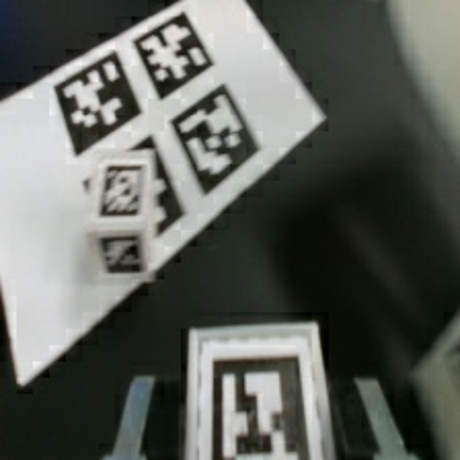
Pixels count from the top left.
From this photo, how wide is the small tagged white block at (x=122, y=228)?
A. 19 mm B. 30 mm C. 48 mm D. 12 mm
B
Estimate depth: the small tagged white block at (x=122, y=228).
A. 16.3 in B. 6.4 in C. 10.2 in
B
